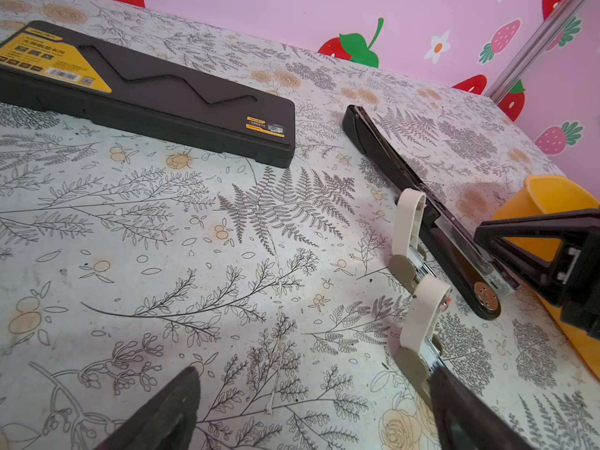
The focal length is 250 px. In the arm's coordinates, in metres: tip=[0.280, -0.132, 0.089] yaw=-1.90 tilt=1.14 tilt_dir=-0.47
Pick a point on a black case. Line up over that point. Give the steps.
Black case: at (168, 102)
Where the gripper would land: (275, 406)
Offset right in the image ≈ -0.126 m
Offset up in the image ≈ 0.216 m
Image right, in the arm's axes = (cos(yaw), sin(yaw)) = (cos(-1.90), sin(-1.90)) = (-0.323, -0.946)
Image up, in the arm's axes = (-sin(yaw), cos(yaw)) = (0.946, -0.323)
Move = offset right * image right + offset up * image up = -0.126 * (-0.323, -0.946) + 0.216 * (0.946, -0.323) = (0.245, 0.049) m
New position = tip + move = (0.280, -0.132) + (0.245, 0.049) = (0.525, -0.083) m
Distance to move = sqrt(0.245^2 + 0.049^2) = 0.250 m
Already lined up (within 0.02 m)? 0.250 >= 0.02, so no
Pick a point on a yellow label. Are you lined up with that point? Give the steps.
Yellow label: at (36, 32)
Where the gripper would land: (275, 406)
Offset right in the image ≈ -0.242 m
Offset up in the image ≈ 0.252 m
Image right, in the arm's axes = (cos(yaw), sin(yaw)) = (cos(-1.90), sin(-1.90)) = (-0.323, -0.946)
Image up, in the arm's axes = (-sin(yaw), cos(yaw)) = (0.946, -0.323)
Move = offset right * image right + offset up * image up = -0.242 * (-0.323, -0.946) + 0.252 * (0.946, -0.323) = (0.317, 0.148) m
New position = tip + move = (0.280, -0.132) + (0.317, 0.148) = (0.597, 0.016) m
Distance to move = sqrt(0.317^2 + 0.148^2) = 0.350 m
Lined up (within 0.02 m)? 0.350 >= 0.02, so no
